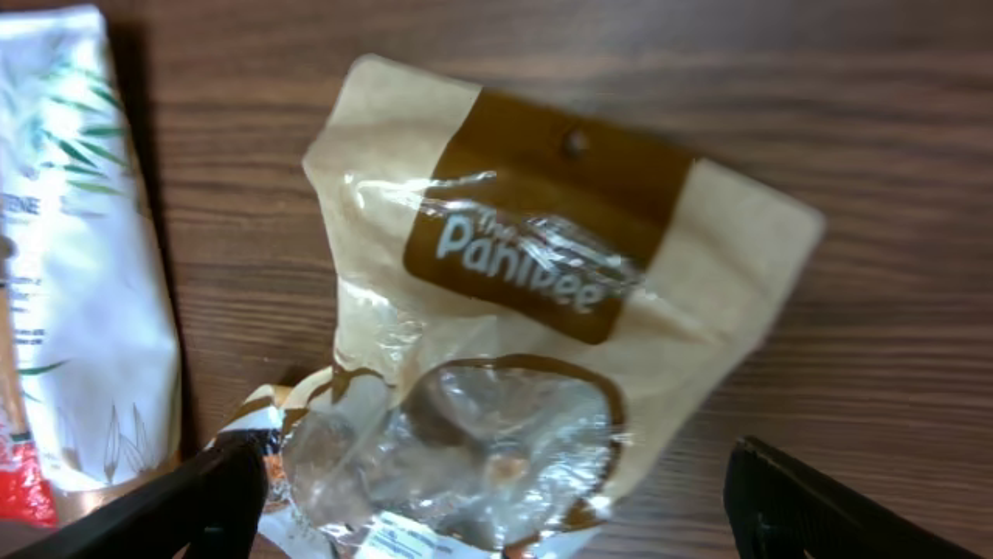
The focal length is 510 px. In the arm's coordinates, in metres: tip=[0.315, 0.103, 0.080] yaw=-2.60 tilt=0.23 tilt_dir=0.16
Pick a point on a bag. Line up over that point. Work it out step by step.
Bag: at (528, 295)
Where the gripper would land: (533, 331)
Gap right in the picture ≈ -0.002 m
Gap up in the picture ≈ 0.010 m
Picture right, in the arm's axes = (cos(yaw), sin(yaw)) = (cos(-2.60), sin(-2.60)) = (-0.857, -0.516)
Picture up, in the arm's axes = (-sin(yaw), cos(yaw)) = (0.516, -0.857)
Move = gap right * picture right + gap up * picture up = -0.002 * (-0.857, -0.516) + 0.010 * (0.516, -0.857) = (0.007, -0.008) m
Goal = tip + move = (0.315, 0.103) + (0.007, -0.008) = (0.322, 0.095) m
Distance to move = sqrt(0.007^2 + (-0.008)^2) = 0.011 m
Lined up to begin with (within 0.02 m)? 0.011 < 0.02, so yes
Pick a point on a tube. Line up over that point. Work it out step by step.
Tube: at (78, 266)
Where the gripper would land: (533, 331)
Gap right in the picture ≈ -0.176 m
Gap up in the picture ≈ 0.003 m
Picture right, in the arm's axes = (cos(yaw), sin(yaw)) = (cos(-2.60), sin(-2.60)) = (-0.857, -0.516)
Picture up, in the arm's axes = (-sin(yaw), cos(yaw)) = (0.516, -0.857)
Move = gap right * picture right + gap up * picture up = -0.176 * (-0.857, -0.516) + 0.003 * (0.516, -0.857) = (0.152, 0.088) m
Goal = tip + move = (0.315, 0.103) + (0.152, 0.088) = (0.467, 0.191) m
Distance to move = sqrt(0.152^2 + 0.088^2) = 0.176 m
Lined up to begin with (within 0.02 m)? 0.176 >= 0.02, so no
